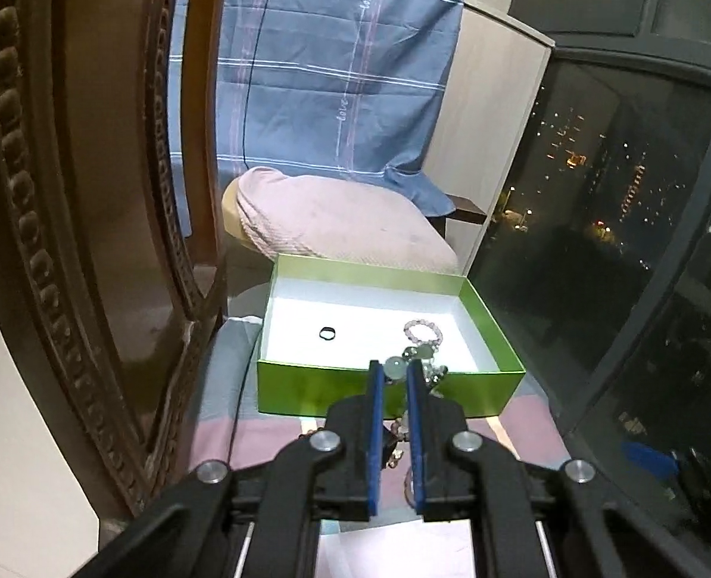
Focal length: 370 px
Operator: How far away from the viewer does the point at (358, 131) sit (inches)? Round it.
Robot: Approximately 40 in.
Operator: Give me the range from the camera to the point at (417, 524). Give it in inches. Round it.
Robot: Approximately 10 in.
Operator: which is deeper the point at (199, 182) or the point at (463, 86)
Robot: The point at (463, 86).
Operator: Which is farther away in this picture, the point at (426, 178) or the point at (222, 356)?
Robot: The point at (426, 178).
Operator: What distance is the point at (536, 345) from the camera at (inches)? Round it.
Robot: Approximately 42 in.
